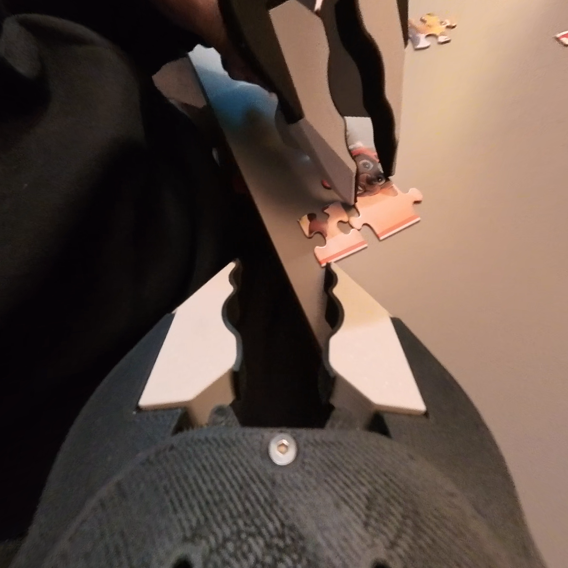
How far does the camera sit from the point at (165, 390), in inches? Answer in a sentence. Seen from the camera, the point at (165, 390) lies at a depth of 2.6 inches.
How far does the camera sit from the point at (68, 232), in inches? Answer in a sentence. Seen from the camera, the point at (68, 232) lies at a depth of 4.7 inches.
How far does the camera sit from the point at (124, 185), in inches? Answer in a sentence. Seen from the camera, the point at (124, 185) lies at a depth of 5.8 inches.
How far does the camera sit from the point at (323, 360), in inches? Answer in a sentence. Seen from the camera, the point at (323, 360) lies at a depth of 2.9 inches.
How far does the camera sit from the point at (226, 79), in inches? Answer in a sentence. Seen from the camera, the point at (226, 79) lies at a depth of 8.3 inches.
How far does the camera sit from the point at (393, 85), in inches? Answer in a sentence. Seen from the camera, the point at (393, 85) lies at a depth of 5.3 inches.
